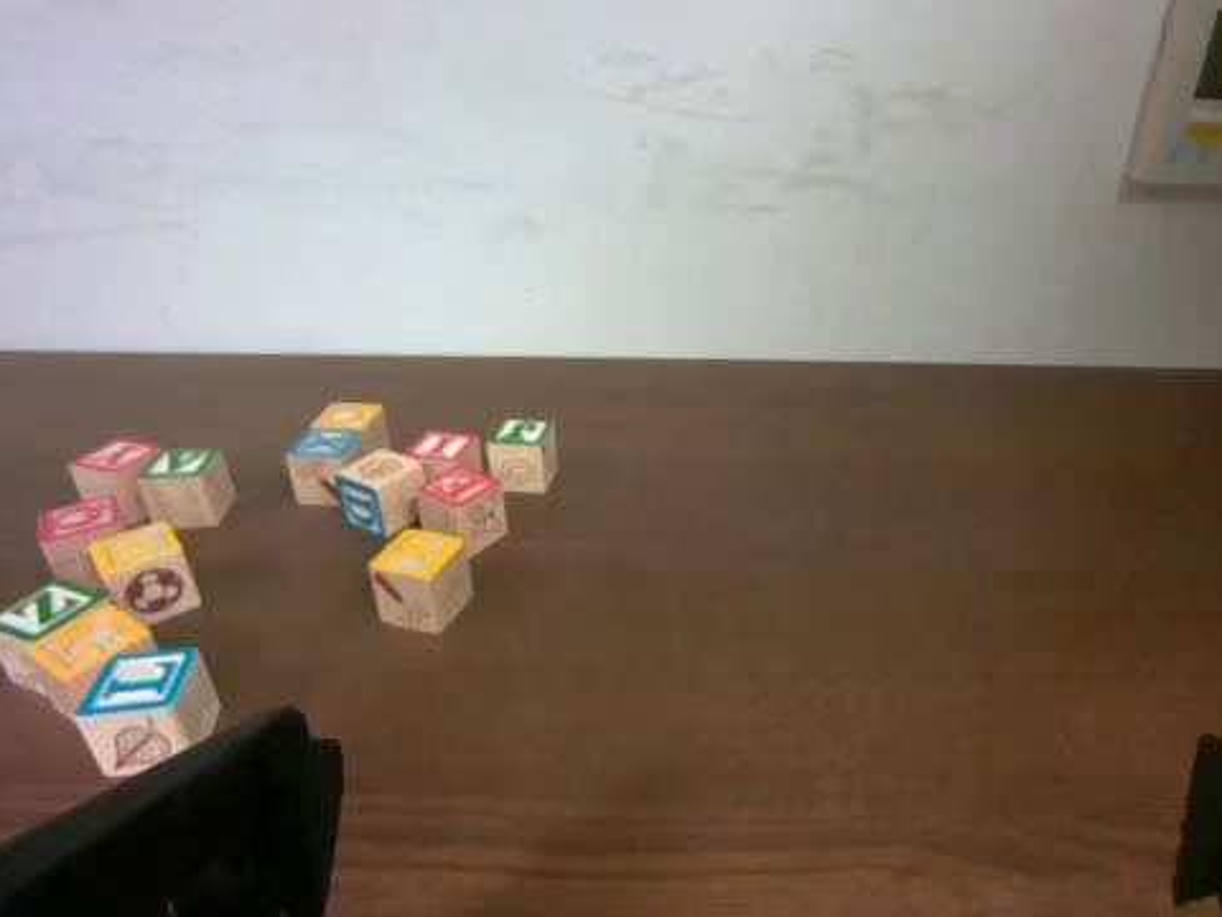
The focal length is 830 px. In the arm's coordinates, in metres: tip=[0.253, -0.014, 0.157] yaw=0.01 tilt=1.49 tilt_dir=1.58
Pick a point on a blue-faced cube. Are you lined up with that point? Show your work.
Blue-faced cube: pixel (148, 711)
Going straight down, the gripper lands: below the picture
Gap right in the picture: about -0.193 m
Gap up in the picture: about 0.132 m
Picture right, in the arm's axes = (cos(yaw), sin(yaw)) = (cos(0.01), sin(0.01)) = (1.000, 0.010)
Picture up, in the arm's axes = (-sin(yaw), cos(yaw)) = (-0.010, 1.000)
Move = gap right * picture right + gap up * picture up = -0.193 * (1.000, 0.010) + 0.132 * (-0.010, 1.000) = (-0.194, 0.130) m
Goal = tip + move = (0.253, -0.014) + (-0.194, 0.130) = (0.059, 0.116) m
Distance to move = sqrt((-0.194)^2 + 0.130^2) = 0.234 m
Lined up (within 0.02 m)? 0.234 >= 0.02, so no
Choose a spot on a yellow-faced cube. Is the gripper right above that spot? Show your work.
Yellow-faced cube: pixel (418, 569)
Going straight down, the gripper lands: below the picture
Gap right in the picture: about -0.127 m
Gap up in the picture: about 0.214 m
Picture right, in the arm's axes = (cos(yaw), sin(yaw)) = (cos(0.01), sin(0.01)) = (1.000, 0.010)
Picture up, in the arm's axes = (-sin(yaw), cos(yaw)) = (-0.010, 1.000)
Move = gap right * picture right + gap up * picture up = -0.127 * (1.000, 0.010) + 0.214 * (-0.010, 1.000) = (-0.129, 0.213) m
Goal = tip + move = (0.253, -0.014) + (-0.129, 0.213) = (0.124, 0.199) m
Distance to move = sqrt((-0.129)^2 + 0.213^2) = 0.249 m
Lined up (within 0.02 m)? 0.249 >= 0.02, so no
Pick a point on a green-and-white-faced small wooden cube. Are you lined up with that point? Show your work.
Green-and-white-faced small wooden cube: pixel (520, 447)
Going straight down, the gripper lands: below the picture
Gap right in the picture: about -0.109 m
Gap up in the picture: about 0.326 m
Picture right, in the arm's axes = (cos(yaw), sin(yaw)) = (cos(0.01), sin(0.01)) = (1.000, 0.010)
Picture up, in the arm's axes = (-sin(yaw), cos(yaw)) = (-0.010, 1.000)
Move = gap right * picture right + gap up * picture up = -0.109 * (1.000, 0.010) + 0.326 * (-0.010, 1.000) = (-0.112, 0.325) m
Goal = tip + move = (0.253, -0.014) + (-0.112, 0.325) = (0.141, 0.311) m
Distance to move = sqrt((-0.112)^2 + 0.325^2) = 0.344 m
Lined up (within 0.02 m)? 0.344 >= 0.02, so no
